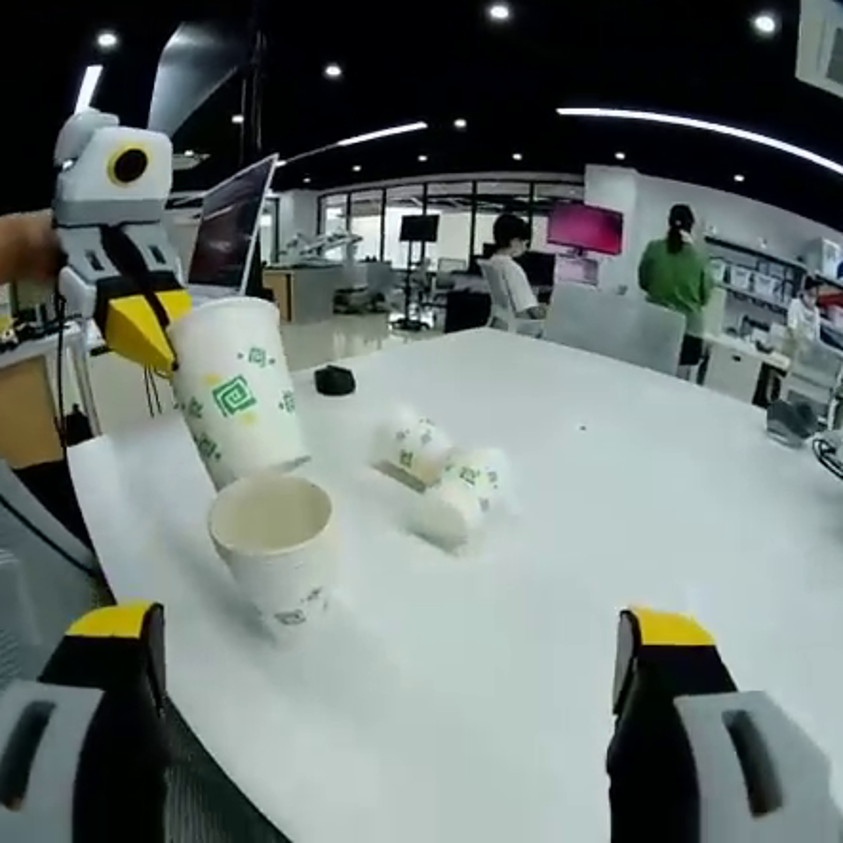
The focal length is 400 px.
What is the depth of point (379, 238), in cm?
532.4
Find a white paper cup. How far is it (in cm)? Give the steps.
Pixel: (413, 444)
Endpoints: (400, 468), (428, 419)
Apparent size = sqrt((428 - 400)^2 + (468 - 419)^2) = 56 px
Actual size: about 5.8 cm
Distance = focal length * actual size / apparent size = 400 * 5.8 / 56 = 41.4 cm
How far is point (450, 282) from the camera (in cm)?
490.6
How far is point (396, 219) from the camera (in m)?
5.35
